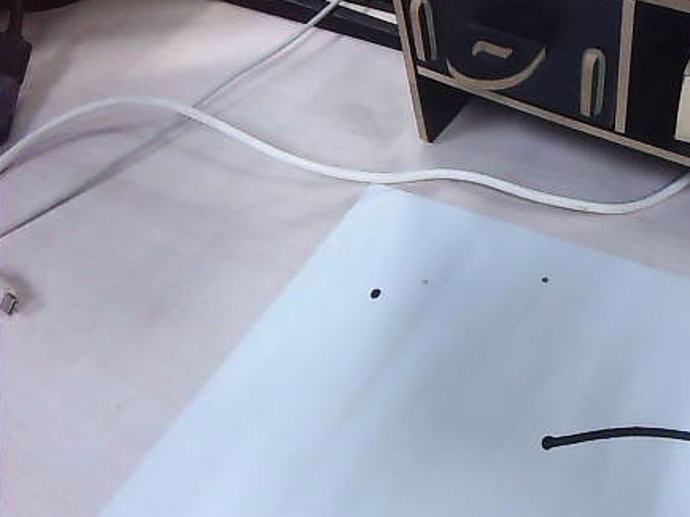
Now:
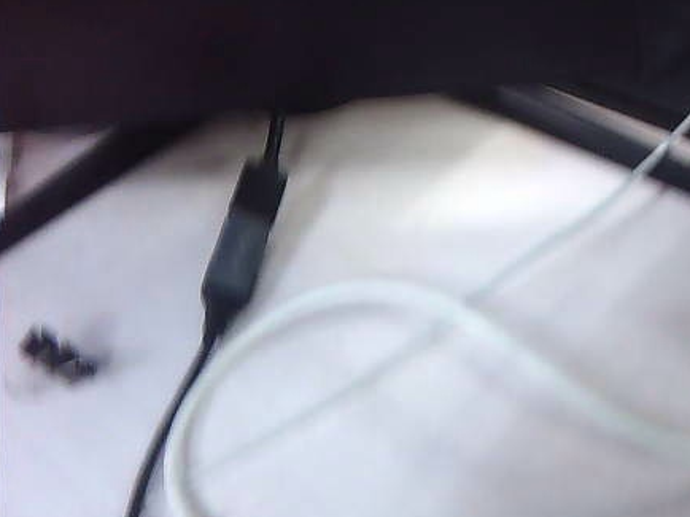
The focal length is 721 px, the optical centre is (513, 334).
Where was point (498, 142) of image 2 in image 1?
[210, 15]
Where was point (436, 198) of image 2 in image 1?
[161, 54]
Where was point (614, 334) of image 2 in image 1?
[300, 123]
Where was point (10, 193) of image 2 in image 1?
out of view
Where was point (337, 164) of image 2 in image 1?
[76, 40]
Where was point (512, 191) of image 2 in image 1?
[223, 45]
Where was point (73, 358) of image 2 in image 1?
out of view
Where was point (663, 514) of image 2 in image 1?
[331, 213]
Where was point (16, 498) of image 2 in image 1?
out of view
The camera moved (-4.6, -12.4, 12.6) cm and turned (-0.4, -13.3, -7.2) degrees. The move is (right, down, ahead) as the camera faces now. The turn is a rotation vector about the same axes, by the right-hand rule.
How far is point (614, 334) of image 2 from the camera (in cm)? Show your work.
In image 1: (300, 123)
Lens distortion: small
Corrected for the turn = (300, 123) rotated by (0.4, 13.3, 7.2) degrees = (500, 111)
Parallax in y = 111 - 334 = -223 px
Pixels from centre = 111 - 334 = -223 px
Depth = (focal length * move down - pixels from centre * move ahead) / parallax = (721 * (-12.4) - (-223) * 12.6) / (-223) = (-8940.4 - (-2809.8)) / (-223) = -6130.6 / (-223) = 27.5 cm
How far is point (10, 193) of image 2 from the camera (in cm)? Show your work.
In image 1: out of view, so can't triangulate
Depth by eye ≈ 39.1 cm
